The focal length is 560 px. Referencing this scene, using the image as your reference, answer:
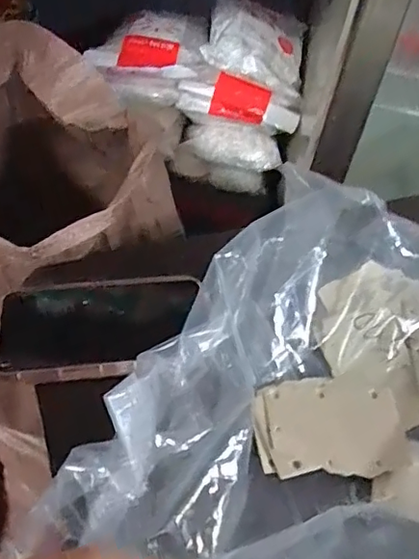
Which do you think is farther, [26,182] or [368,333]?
[26,182]

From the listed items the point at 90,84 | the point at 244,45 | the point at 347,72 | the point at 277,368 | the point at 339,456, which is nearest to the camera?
the point at 339,456

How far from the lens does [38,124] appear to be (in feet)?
2.598

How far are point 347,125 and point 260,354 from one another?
0.349 m

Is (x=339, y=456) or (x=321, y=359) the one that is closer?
(x=339, y=456)

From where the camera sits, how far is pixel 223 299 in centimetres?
40.2

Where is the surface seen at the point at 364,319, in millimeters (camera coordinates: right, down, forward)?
(110, 27, 415)

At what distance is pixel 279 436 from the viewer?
371mm

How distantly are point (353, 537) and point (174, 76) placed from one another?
0.668 metres

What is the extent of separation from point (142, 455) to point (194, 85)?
26.54 inches

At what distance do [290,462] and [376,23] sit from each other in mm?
437

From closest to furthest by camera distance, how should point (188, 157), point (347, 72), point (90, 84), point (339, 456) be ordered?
1. point (339, 456)
2. point (347, 72)
3. point (90, 84)
4. point (188, 157)

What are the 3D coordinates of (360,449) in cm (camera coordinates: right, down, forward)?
(9.3, 10.3, 37.0)

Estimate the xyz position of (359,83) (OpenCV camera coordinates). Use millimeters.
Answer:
(166, -216, 597)

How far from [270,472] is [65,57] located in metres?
0.561

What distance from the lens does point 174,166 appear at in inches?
37.69

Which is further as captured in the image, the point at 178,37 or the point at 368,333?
the point at 178,37

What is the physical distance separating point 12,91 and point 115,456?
0.581 metres

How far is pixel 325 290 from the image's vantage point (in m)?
0.481

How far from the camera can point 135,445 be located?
0.308m

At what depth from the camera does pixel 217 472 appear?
1.113 ft

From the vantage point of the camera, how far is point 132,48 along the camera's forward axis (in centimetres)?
82.1

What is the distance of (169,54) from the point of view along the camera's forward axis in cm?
82.2
